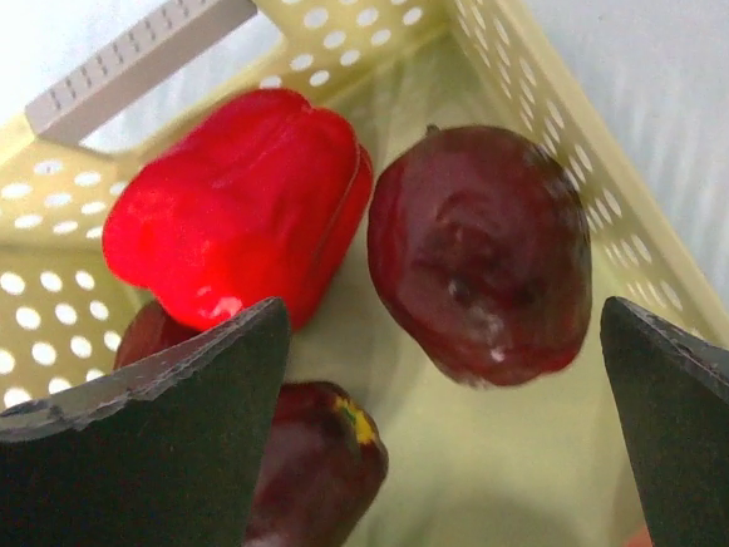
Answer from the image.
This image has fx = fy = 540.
measured fingertip distance to the pale yellow basket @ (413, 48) (cm): 13
